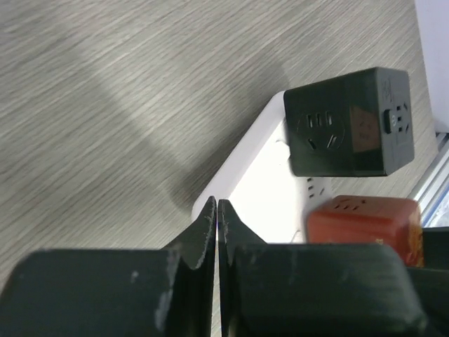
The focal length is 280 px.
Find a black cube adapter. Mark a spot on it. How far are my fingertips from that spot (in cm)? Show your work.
Where the fingertips would meet: at (218, 203), depth ≈ 14.9 cm
Black cube adapter: at (349, 121), depth ≈ 15.4 cm
Forward = object depth − fingertip depth = 15.4 − 14.9 = 0.5 cm
Right of the fingertips ≈ 7.3 cm
Down from the fingertips ≈ -4.6 cm
Distance = √(forward² + right² + down²) = √(0.5² + 7.3² + (-4.6)²) = 8.6 cm
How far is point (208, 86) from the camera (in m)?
0.194
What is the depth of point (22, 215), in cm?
14.8
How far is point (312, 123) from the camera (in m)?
0.169
